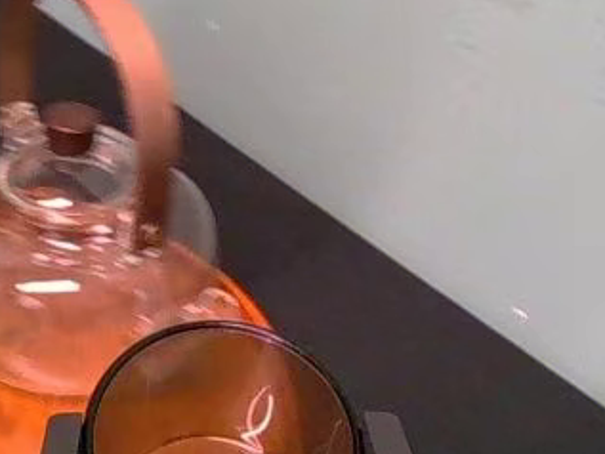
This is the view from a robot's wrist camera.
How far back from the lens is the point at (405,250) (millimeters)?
About 493 millimeters.
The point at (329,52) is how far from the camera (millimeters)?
About 486 millimeters.
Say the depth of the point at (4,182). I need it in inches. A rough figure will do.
About 13 inches.
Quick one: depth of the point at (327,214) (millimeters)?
About 521 millimeters.
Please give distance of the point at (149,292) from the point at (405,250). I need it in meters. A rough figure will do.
About 0.21 meters.
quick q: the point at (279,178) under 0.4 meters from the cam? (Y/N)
N.
